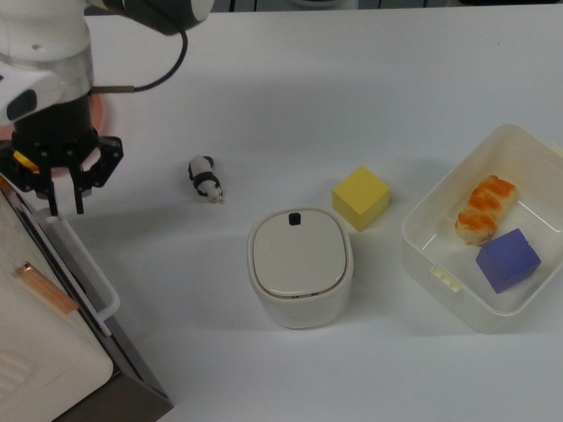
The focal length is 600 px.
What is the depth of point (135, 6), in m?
0.559
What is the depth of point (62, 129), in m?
0.598
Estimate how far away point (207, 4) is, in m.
0.579
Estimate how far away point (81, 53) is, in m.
0.555
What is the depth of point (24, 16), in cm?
49.9
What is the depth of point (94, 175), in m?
0.694
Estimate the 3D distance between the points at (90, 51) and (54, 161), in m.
0.145
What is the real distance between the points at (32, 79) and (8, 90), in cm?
2.2
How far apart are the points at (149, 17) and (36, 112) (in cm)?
14.3
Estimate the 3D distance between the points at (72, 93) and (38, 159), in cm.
10.6
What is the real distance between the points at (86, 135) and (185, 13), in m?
0.183
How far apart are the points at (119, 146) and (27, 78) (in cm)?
15.2
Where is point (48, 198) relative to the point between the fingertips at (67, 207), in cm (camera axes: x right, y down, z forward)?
-0.6, -0.9, -3.2
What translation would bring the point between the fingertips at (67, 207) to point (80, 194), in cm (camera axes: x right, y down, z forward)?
2.7, -1.5, -2.2
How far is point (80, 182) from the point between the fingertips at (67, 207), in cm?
5.6
